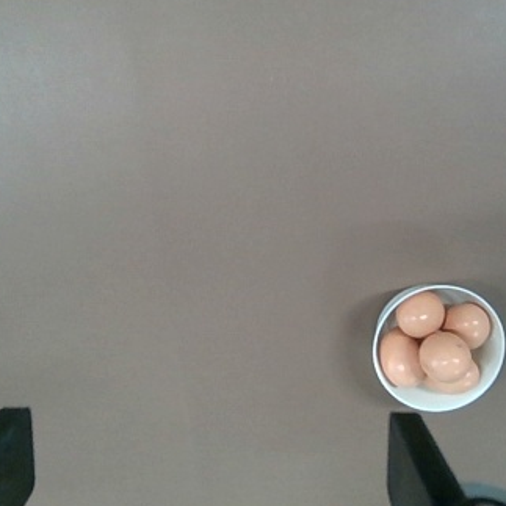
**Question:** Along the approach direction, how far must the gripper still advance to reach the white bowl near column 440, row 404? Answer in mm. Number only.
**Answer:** 364

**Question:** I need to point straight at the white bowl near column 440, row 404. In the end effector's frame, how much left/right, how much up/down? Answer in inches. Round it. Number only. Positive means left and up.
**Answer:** -7, -6

